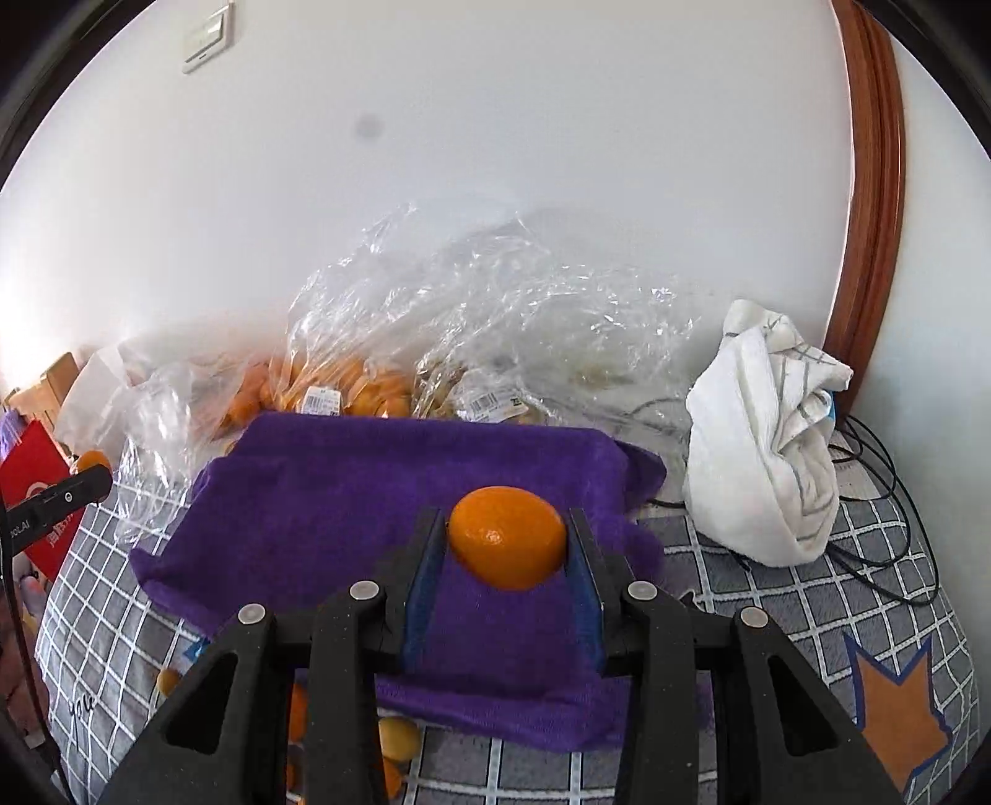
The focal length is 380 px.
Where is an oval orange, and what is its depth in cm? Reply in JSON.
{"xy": [507, 535], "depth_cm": 10.1}
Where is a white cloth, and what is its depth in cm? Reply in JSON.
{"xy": [762, 493], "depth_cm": 19.6}
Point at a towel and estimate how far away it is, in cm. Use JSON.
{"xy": [290, 518], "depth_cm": 27.0}
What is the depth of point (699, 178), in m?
0.30
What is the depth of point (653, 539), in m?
0.21
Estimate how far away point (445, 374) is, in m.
0.35
